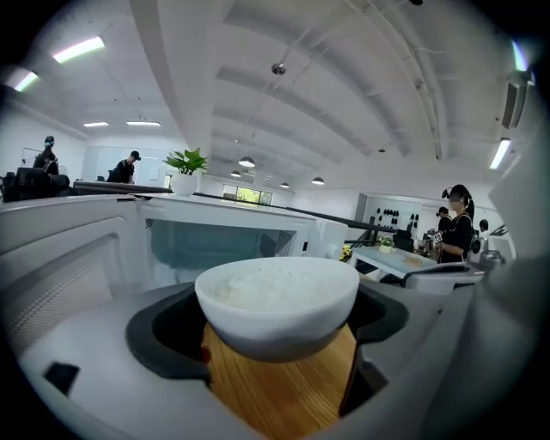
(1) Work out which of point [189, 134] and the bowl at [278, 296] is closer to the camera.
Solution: the bowl at [278, 296]
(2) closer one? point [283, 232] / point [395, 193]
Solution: point [283, 232]
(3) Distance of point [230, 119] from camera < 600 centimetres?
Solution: yes
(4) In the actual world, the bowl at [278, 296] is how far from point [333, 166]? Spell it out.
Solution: six hundred forty-one centimetres
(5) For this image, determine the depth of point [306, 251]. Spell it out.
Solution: thirty centimetres
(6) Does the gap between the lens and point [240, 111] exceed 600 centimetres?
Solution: no
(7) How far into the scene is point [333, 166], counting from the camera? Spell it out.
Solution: five hundred thirty-five centimetres
